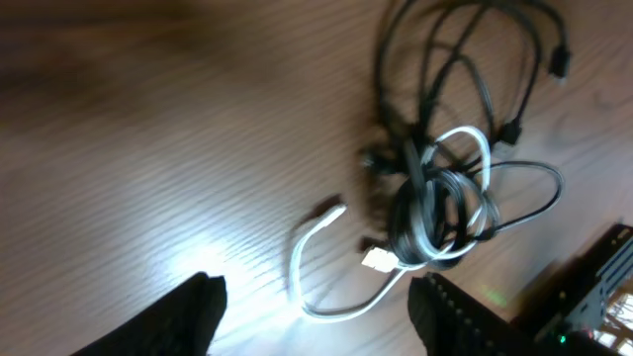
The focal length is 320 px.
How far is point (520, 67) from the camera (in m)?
0.27
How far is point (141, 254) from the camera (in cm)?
16.8
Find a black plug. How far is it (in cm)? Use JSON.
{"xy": [561, 54], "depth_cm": 28.5}
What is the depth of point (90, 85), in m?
0.14
